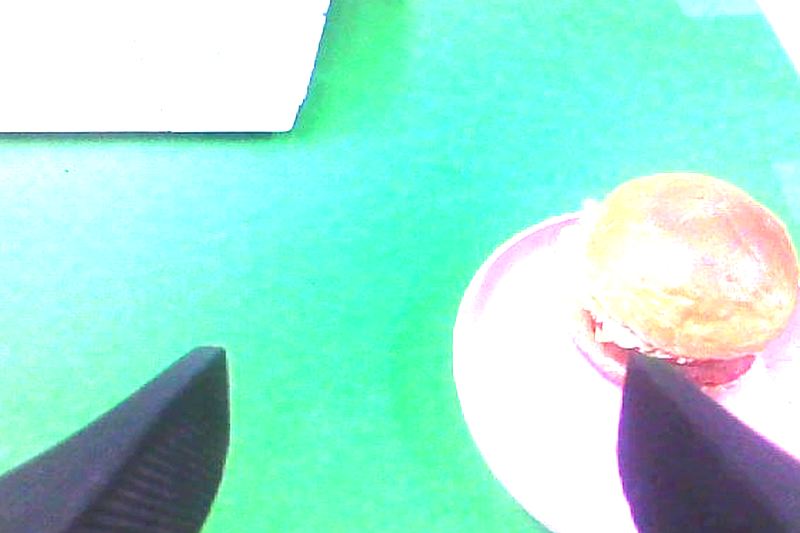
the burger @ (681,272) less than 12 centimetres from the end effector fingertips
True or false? false
